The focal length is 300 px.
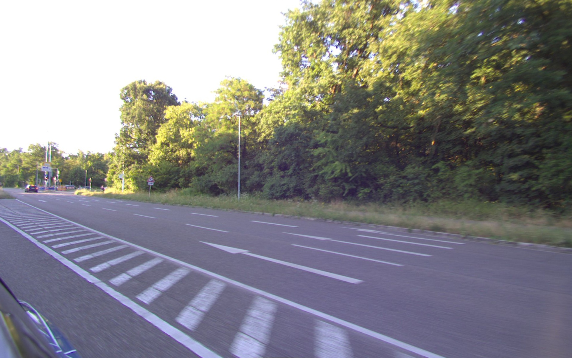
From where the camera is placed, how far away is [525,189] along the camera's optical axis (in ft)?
49.1

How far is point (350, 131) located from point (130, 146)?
48195 mm

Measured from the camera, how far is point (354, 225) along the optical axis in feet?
46.7

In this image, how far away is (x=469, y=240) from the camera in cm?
1041

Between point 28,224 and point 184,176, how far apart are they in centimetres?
3623

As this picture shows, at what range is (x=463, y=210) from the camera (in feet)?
50.3

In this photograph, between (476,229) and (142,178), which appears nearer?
(476,229)

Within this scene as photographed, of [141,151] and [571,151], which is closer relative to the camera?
[571,151]

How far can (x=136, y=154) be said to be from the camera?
5315 centimetres

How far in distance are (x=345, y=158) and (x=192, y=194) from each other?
23293 millimetres

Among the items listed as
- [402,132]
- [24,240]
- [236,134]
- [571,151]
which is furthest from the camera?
[236,134]

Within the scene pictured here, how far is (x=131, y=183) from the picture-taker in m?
51.3

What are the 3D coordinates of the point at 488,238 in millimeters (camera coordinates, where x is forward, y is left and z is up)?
(10135, -7056, -2015)

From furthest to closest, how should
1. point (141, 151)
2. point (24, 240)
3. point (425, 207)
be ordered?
1. point (141, 151)
2. point (425, 207)
3. point (24, 240)

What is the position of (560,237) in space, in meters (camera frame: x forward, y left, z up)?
(8.81, -8.26, -1.71)

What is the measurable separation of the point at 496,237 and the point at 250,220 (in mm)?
10255

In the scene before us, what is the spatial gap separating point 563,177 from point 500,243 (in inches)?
226

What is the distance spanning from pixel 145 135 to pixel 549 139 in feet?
176

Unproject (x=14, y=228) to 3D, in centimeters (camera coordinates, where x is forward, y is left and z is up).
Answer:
(989, 890, -164)

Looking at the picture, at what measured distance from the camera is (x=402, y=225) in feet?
41.7

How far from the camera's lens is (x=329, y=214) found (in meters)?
16.3

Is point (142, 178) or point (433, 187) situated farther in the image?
point (142, 178)

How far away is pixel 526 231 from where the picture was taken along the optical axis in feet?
32.5
